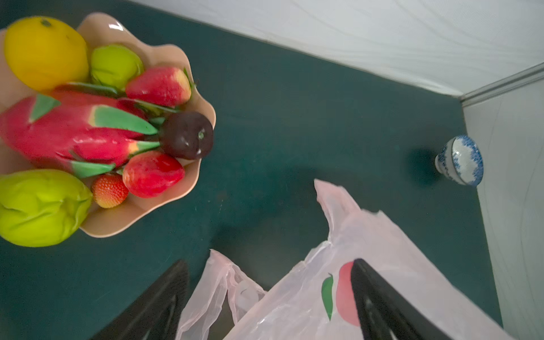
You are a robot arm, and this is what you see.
**The yellow lemon located at (44, 53) is how far from the camera (cm)?**
~18.0 centimeters

**Depth reading at the peach scalloped dish located at (164, 200) (cm)?**
~23.8 centimeters

**The peach scalloped dish located at (164, 200) to the small blue-and-white bowl located at (460, 160), how far (cm)?**
~63.1 centimeters

**I want the depth gap: how far behind the surface at (471, 28) is the small blue-and-white bowl located at (460, 160) (cm)?**
~8.5 centimeters

**What distance separates the small strawberry located at (108, 190) from the camera (cm)?**
~21.9 centimeters

**Checking: how far is the pink dragon fruit located at (67, 129) from my camera right now (cm)?**
~18.7 centimeters

